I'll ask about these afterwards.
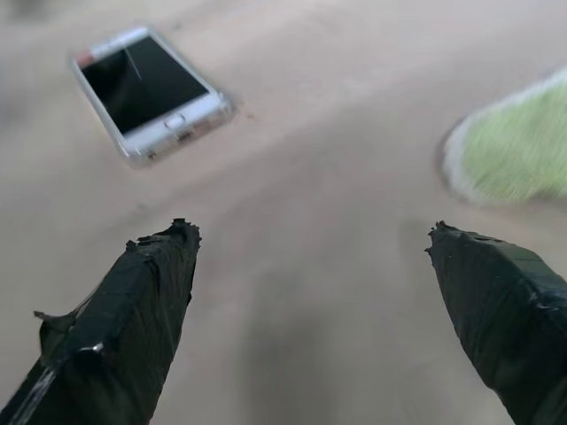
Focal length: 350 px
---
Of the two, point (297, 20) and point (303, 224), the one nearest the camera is point (303, 224).
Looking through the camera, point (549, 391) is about 59 mm away.
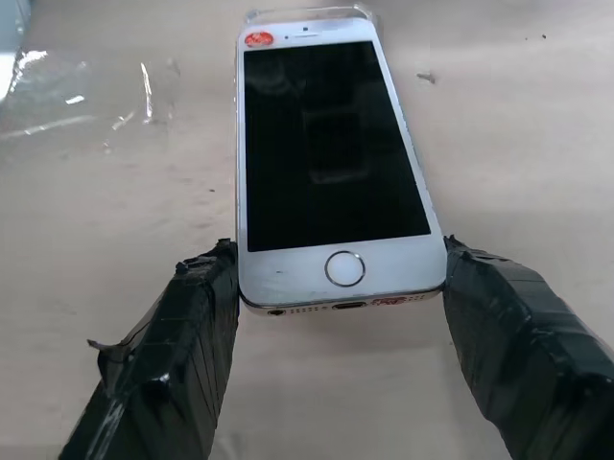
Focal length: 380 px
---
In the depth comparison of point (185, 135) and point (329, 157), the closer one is point (329, 157).
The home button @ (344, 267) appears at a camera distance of 97 mm.
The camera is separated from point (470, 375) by 81 mm.
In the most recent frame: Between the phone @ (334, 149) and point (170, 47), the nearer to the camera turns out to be the phone @ (334, 149).
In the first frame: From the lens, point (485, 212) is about 126 mm away.
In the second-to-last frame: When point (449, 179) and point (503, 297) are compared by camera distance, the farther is point (449, 179).
